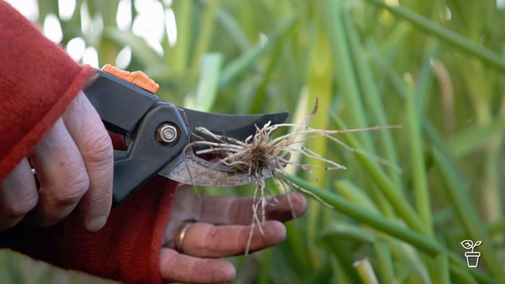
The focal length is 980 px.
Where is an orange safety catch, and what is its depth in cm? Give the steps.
Location: (133, 78)
Edges: (103, 66), (159, 88)
Apparent size = √((159 − 103)² + (88 − 66)²) = 60 px
Physical size ≈ 3.5 cm
Distance from the camera = focal length × physical size / apparent size = 980 × 3.5 / 60 = 57.2 cm
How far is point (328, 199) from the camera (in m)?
0.642
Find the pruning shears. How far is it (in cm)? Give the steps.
Location: (162, 132)
Edges: (84, 92), (253, 177)
Apparent size = √((253 − 84)² + (177 − 92)²) = 189 px
Physical size ≈ 11.1 cm
Distance from the camera = focal length × physical size / apparent size = 980 × 11.1 / 189 = 57.6 cm
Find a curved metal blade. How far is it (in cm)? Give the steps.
Location: (207, 172)
Edges: (158, 172), (285, 165)
Apparent size = √((285 − 158)² + (172 − 165)²) = 127 px
Physical size ≈ 7.8 cm
Distance from the camera = focal length × physical size / apparent size = 980 × 7.8 / 127 = 60.2 cm
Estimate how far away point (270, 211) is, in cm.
66.4
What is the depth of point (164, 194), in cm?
62.9
